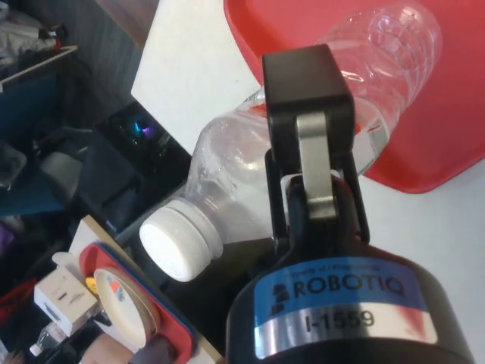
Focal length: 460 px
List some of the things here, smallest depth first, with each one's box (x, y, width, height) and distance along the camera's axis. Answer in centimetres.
1. red tray: [224, 0, 261, 193]; 38.8 cm
2. red tray: [79, 243, 116, 121]; 122.1 cm
3. white box: [34, 267, 64, 68]; 127.7 cm

